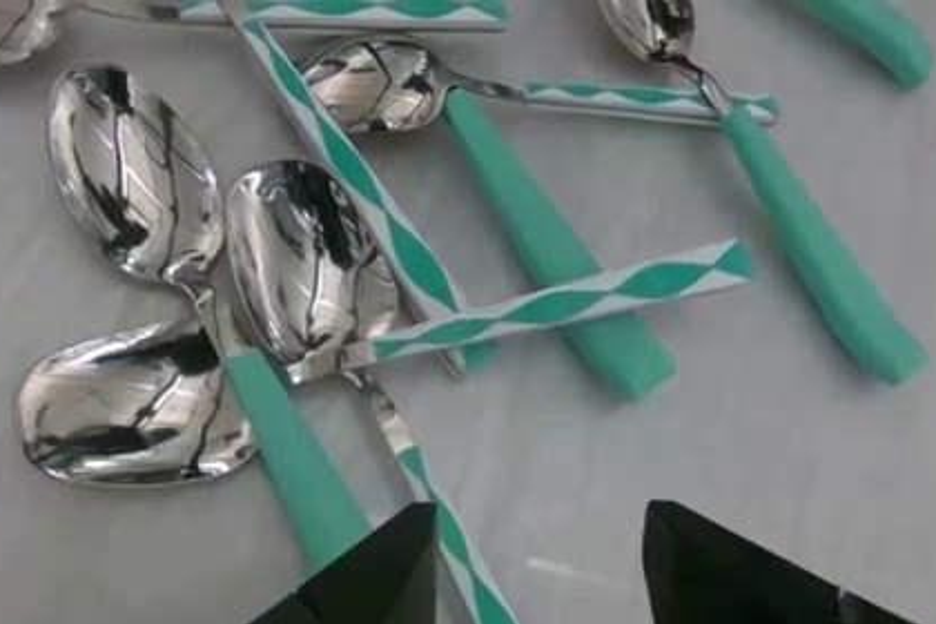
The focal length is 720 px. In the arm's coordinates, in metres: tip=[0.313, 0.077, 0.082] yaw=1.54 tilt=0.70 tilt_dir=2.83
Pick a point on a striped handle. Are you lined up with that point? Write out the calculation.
Striped handle: pixel (651, 103)
Where the gripper would land, going straight down: (438, 570)
Offset right in the image ≈ 0.071 m
Offset up in the image ≈ 0.158 m
Image right, in the arm's axes = (cos(yaw), sin(yaw)) = (cos(1.54), sin(1.54)) = (0.031, 1.000)
Image up, in the arm's axes = (-sin(yaw), cos(yaw)) = (-1.000, 0.031)
Move = offset right × image right + offset up × image up = 0.071 × (0.031, 1.000) + 0.158 × (-1.000, 0.031) = (-0.156, 0.076) m
New position = tip + move = (0.313, 0.077) + (-0.156, 0.076) = (0.157, 0.153) m
Length of the move = √((-0.156)² + 0.076²) = 0.174 m
Lined up (within 0.02 m)? 0.174 ≥ 0.02, so no
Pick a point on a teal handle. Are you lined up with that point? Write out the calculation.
Teal handle: pixel (883, 346)
Where the gripper would land, going straight down: (438, 570)
Offset right in the image ≈ 0.144 m
Offset up in the image ≈ 0.073 m
Image right, in the arm's axes = (cos(yaw), sin(yaw)) = (cos(1.54), sin(1.54)) = (0.031, 1.000)
Image up, in the arm's axes = (-sin(yaw), cos(yaw)) = (-1.000, 0.031)
Move = offset right × image right + offset up × image up = 0.144 × (0.031, 1.000) + 0.073 × (-1.000, 0.031) = (-0.069, 0.146) m
New position = tip + move = (0.313, 0.077) + (-0.069, 0.146) = (0.244, 0.223) m
Length of the move = √((-0.069)² + 0.146²) = 0.161 m
Lined up (within 0.02 m)? 0.161 ≥ 0.02, so no
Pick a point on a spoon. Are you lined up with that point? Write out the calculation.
Spoon: pixel (137, 179)
Where the gripper would land, going straight down: (438, 570)
Offset right in the image ≈ -0.082 m
Offset up in the image ≈ 0.093 m
Image right, in the arm's axes = (cos(yaw), sin(yaw)) = (cos(1.54), sin(1.54)) = (0.031, 1.000)
Image up, in the arm's axes = (-sin(yaw), cos(yaw)) = (-1.000, 0.031)
Move = offset right × image right + offset up × image up = -0.082 × (0.031, 1.000) + 0.093 × (-1.000, 0.031) = (-0.096, -0.079) m
New position = tip + move = (0.313, 0.077) + (-0.096, -0.079) = (0.217, -0.002) m
Length of the move = √((-0.096)² + (-0.079)²) = 0.124 m
Lined up (within 0.02 m)? 0.124 ≥ 0.02, so no
